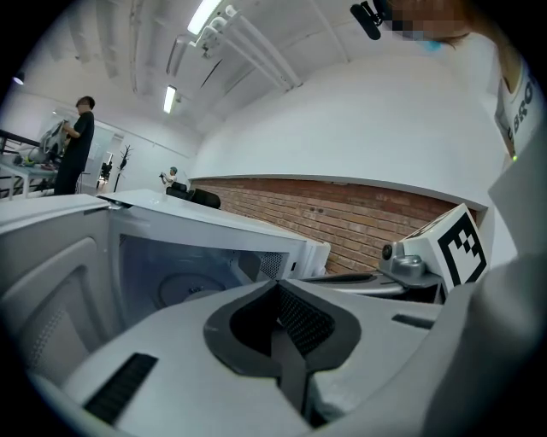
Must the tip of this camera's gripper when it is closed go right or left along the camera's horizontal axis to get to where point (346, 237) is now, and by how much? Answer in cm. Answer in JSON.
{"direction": "right", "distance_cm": 46.8}

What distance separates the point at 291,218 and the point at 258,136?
44.86 inches

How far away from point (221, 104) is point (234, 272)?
3.383m

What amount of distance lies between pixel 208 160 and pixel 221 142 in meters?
0.570

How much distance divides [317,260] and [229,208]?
165.7cm

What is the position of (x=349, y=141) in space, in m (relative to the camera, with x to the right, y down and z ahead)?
(0.522, -0.523, 0.749)

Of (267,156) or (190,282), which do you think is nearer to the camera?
(190,282)

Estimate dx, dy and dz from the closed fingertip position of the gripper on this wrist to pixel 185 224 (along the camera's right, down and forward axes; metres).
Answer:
(-0.108, -0.044, 0.020)

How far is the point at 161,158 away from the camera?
2.896 metres

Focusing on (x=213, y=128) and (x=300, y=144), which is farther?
(x=213, y=128)

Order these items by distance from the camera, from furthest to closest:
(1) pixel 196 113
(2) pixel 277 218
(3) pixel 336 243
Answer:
(1) pixel 196 113
(2) pixel 277 218
(3) pixel 336 243

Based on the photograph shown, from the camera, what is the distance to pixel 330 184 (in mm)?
929

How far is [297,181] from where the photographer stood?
112.4 cm

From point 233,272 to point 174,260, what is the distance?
197 millimetres

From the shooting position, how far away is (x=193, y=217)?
0.136 m

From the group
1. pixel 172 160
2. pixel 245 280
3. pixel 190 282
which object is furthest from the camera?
pixel 172 160

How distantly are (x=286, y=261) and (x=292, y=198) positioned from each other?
2.948 feet

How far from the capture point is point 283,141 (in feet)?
3.828

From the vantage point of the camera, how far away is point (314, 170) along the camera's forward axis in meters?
0.891

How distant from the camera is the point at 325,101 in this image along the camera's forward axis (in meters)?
0.937

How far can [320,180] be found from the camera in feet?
3.135

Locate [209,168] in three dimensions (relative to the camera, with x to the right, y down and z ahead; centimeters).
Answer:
(-129.6, -96.5, 235.5)

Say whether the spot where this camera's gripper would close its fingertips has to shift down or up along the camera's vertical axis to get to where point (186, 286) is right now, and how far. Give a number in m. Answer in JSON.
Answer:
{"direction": "down", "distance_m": 0.125}

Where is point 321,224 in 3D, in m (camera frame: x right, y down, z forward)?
(0.346, 0.061, 0.916)

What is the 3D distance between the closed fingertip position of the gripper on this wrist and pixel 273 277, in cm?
20.2

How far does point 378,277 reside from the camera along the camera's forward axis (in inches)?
4.27

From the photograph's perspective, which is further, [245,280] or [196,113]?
[196,113]
